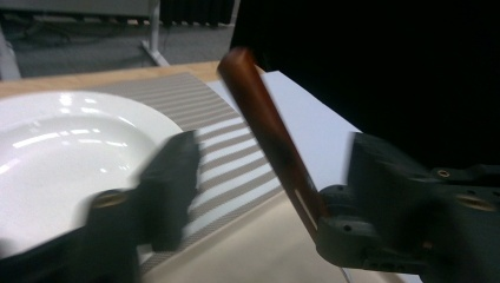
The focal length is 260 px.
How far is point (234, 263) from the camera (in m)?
0.220
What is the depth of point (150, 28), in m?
1.608
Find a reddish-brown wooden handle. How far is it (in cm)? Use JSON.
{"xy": [236, 68], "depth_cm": 8.3}
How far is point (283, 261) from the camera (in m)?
0.234
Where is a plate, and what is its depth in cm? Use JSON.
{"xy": [81, 138], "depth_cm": 26.1}
